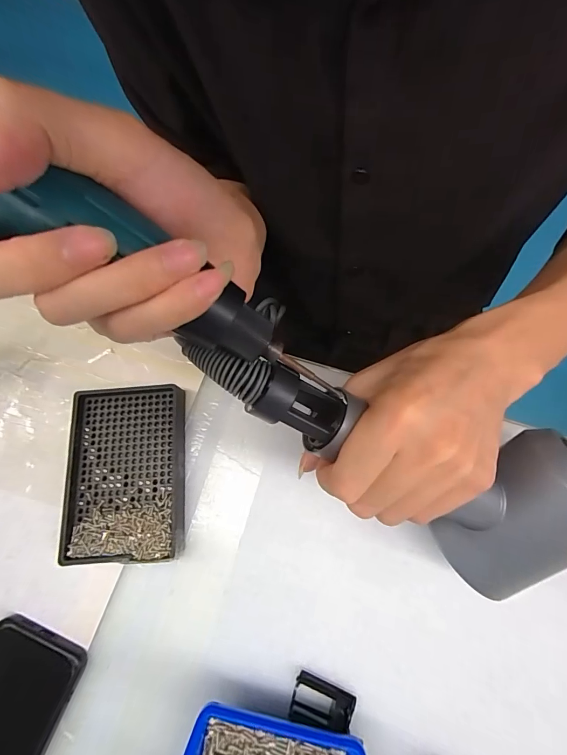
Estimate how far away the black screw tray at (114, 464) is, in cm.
30.6
